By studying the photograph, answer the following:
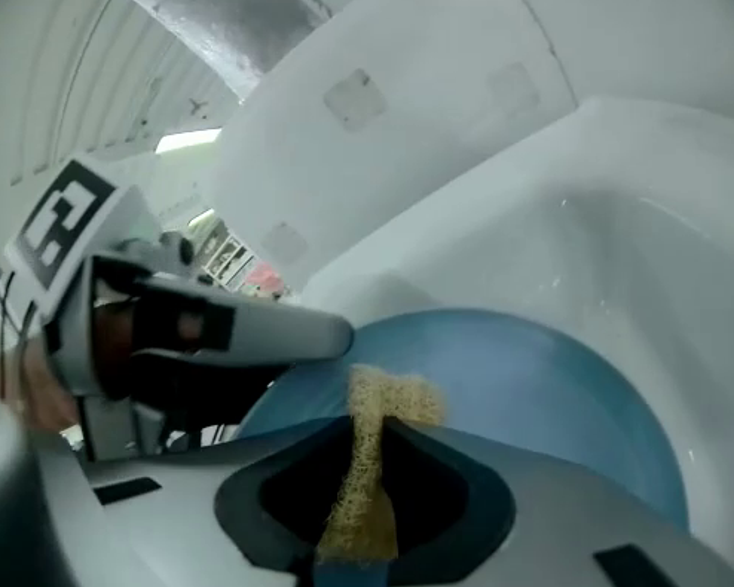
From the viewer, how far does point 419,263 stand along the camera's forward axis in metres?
0.175

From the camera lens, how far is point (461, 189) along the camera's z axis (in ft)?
0.629

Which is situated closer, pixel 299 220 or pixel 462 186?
pixel 462 186

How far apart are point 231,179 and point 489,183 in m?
0.312

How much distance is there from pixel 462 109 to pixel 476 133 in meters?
0.032

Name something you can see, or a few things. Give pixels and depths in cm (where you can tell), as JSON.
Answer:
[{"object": "sponge", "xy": [391, 404], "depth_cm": 11.0}, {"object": "plate", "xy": [546, 390]}]

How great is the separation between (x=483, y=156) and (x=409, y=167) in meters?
0.094

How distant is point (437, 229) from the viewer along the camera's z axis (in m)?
0.178

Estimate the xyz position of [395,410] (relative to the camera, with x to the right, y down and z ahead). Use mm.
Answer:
(15, 62, 109)

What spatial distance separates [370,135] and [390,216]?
0.103 m

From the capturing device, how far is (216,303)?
8.4 cm

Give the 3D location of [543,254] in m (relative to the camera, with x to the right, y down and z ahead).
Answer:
(0.128, -0.030, 0.139)

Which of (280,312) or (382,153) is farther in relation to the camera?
(382,153)

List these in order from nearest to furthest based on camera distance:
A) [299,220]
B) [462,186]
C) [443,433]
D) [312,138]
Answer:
1. [443,433]
2. [462,186]
3. [312,138]
4. [299,220]

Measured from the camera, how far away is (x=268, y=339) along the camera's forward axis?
0.312 feet

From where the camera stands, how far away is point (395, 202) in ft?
0.930

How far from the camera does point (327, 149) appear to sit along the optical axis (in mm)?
246

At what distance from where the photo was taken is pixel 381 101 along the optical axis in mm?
213
